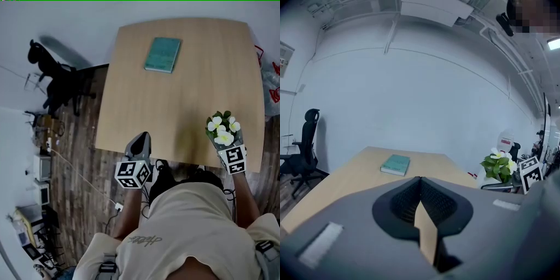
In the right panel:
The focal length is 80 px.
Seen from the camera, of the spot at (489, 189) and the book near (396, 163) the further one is the book near (396, 163).
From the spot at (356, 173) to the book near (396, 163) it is 270 mm.
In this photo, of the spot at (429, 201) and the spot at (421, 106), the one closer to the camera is the spot at (429, 201).
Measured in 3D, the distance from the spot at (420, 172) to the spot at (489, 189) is 445 mm.
